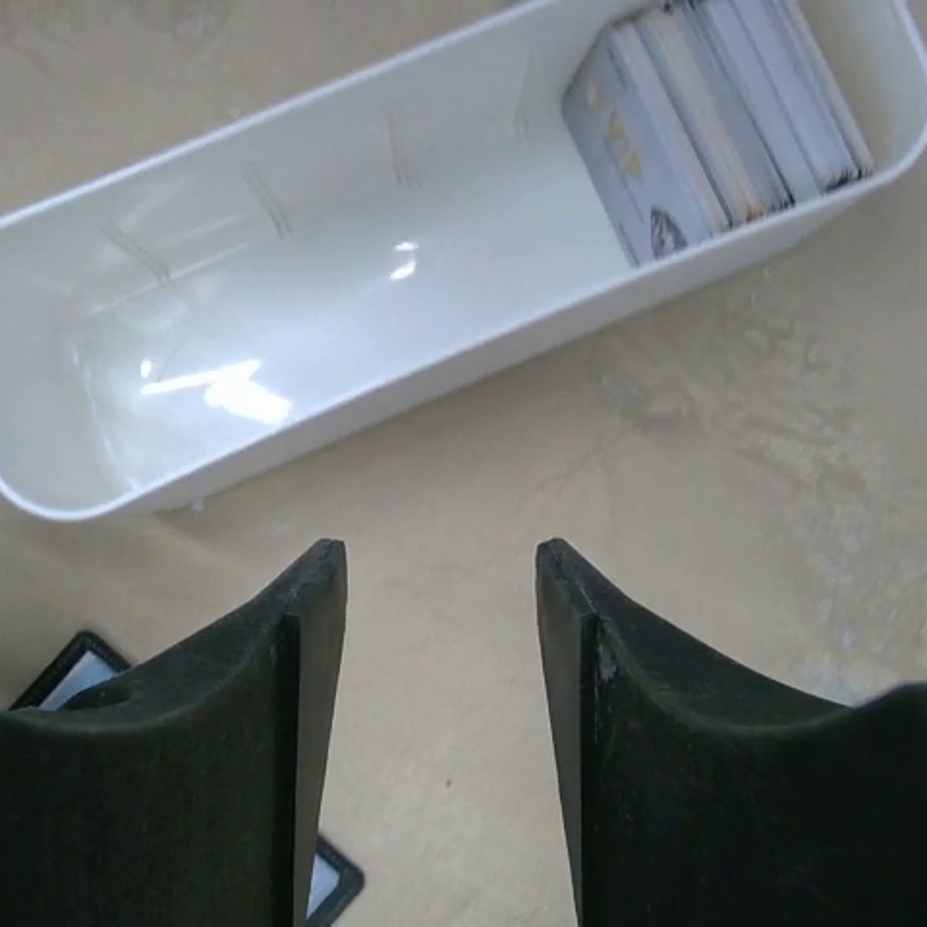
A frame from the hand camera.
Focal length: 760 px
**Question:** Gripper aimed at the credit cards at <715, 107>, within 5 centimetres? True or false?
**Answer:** False.

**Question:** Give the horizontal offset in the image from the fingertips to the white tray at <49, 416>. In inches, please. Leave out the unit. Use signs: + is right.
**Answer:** -6.2

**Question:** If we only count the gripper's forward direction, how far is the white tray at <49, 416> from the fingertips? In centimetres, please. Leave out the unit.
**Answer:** 12.4

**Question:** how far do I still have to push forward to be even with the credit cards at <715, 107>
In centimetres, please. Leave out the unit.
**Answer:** 19.4

